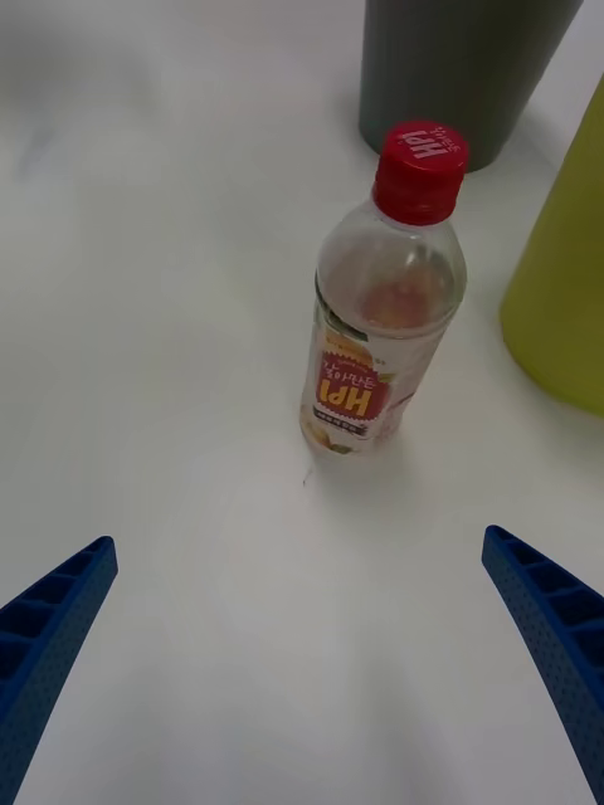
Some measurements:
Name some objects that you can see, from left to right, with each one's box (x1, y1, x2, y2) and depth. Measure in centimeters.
1. plastic bottle: [301, 121, 468, 454]; 19.5 cm
2. dark gray cup: [360, 0, 583, 170]; 39.5 cm
3. yellow-green cup: [501, 77, 604, 416]; 32.4 cm

